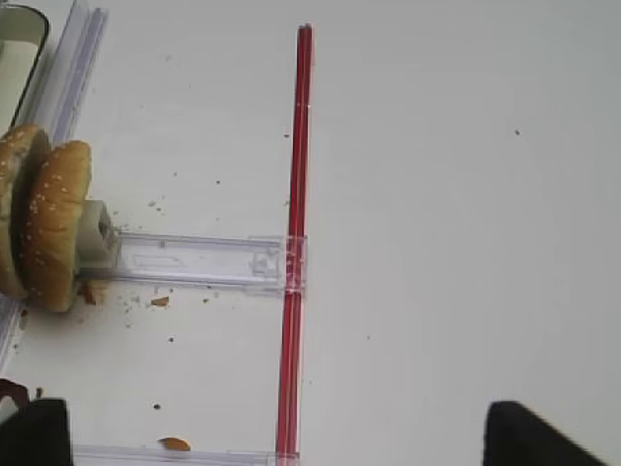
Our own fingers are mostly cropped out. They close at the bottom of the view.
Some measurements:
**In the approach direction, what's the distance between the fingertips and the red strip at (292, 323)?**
Approximately 244 mm.

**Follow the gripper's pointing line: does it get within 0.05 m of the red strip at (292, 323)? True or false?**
false

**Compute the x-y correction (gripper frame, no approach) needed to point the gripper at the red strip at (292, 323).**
Right 9 mm, down 96 mm.

